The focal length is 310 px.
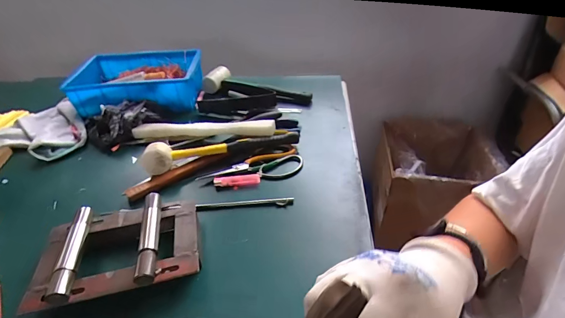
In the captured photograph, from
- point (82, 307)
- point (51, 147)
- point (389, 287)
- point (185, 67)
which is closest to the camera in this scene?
point (389, 287)

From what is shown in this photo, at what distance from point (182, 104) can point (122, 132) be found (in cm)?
15.4

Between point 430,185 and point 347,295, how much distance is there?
0.945 m

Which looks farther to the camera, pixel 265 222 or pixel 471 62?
pixel 471 62

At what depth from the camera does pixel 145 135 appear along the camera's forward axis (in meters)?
0.660

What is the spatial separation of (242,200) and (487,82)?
3.536ft

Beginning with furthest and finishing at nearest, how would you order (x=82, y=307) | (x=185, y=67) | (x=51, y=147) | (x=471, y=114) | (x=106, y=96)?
(x=471, y=114)
(x=185, y=67)
(x=106, y=96)
(x=51, y=147)
(x=82, y=307)

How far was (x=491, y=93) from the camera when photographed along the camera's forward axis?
3.810 ft

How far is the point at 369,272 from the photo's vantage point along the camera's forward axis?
19.8 cm

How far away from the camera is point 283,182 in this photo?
0.546 meters

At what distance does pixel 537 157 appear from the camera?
310 mm

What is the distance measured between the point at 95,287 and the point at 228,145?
30.7cm

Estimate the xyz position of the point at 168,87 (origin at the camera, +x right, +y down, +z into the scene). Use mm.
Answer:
(-262, -163, 717)

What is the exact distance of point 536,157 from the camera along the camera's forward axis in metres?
0.310

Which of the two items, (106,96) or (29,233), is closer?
(29,233)

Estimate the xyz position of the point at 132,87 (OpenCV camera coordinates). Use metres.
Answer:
(-0.337, -0.162, 0.704)

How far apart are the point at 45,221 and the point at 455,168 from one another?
4.434ft

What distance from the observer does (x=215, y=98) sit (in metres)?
0.748

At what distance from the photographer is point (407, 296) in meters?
0.181

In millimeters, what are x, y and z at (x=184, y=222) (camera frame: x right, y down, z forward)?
(-138, 90, 441)

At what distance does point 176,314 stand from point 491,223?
1.217 ft

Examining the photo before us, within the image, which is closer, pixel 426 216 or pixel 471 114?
pixel 426 216

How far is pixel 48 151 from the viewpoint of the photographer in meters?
0.621
